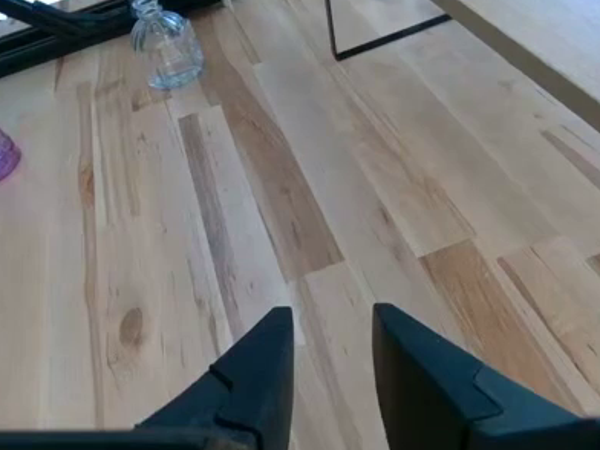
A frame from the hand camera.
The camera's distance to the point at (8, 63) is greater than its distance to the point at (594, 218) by 11.4 inches.
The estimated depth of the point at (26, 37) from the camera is 25.3 inches.
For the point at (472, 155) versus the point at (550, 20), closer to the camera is the point at (550, 20).
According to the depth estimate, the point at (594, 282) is 11.8 inches from the camera.
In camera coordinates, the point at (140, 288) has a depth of 14.1 inches.
